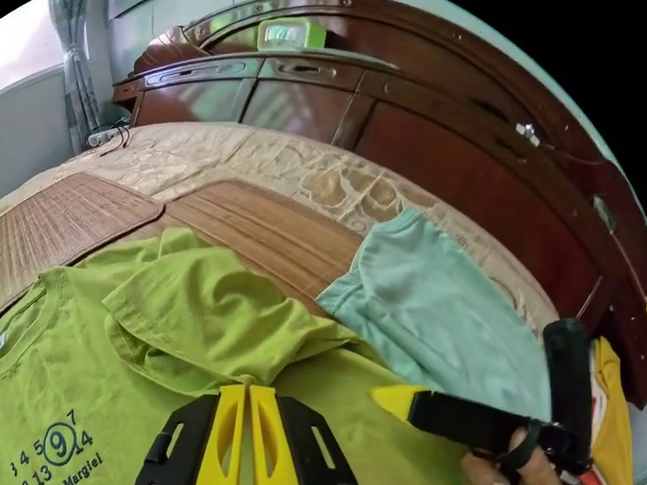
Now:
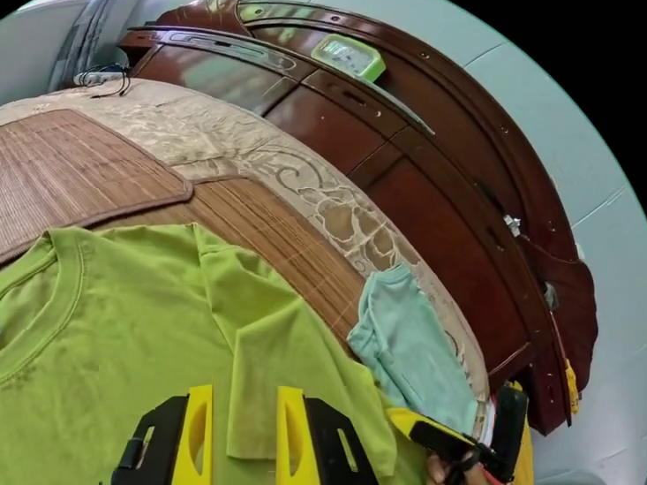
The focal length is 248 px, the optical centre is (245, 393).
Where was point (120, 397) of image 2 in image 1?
[63, 379]
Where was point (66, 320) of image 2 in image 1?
[42, 330]
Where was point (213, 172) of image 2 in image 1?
[191, 187]
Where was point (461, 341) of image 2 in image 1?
[516, 288]
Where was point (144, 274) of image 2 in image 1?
[98, 286]
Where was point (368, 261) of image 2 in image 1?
[369, 218]
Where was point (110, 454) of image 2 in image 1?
[48, 419]
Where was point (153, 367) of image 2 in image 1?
[89, 354]
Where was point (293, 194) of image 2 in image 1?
[274, 180]
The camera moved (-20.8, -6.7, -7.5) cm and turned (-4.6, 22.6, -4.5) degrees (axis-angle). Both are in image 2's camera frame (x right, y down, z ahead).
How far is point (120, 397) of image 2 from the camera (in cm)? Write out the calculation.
Same point in image 1: (63, 379)
Lens distortion: too large to triangulate
Estimated depth ≈ 24.2 cm
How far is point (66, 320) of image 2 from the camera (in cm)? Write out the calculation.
Same point in image 1: (42, 330)
Lens distortion: too large to triangulate
Estimated depth ≈ 23.2 cm
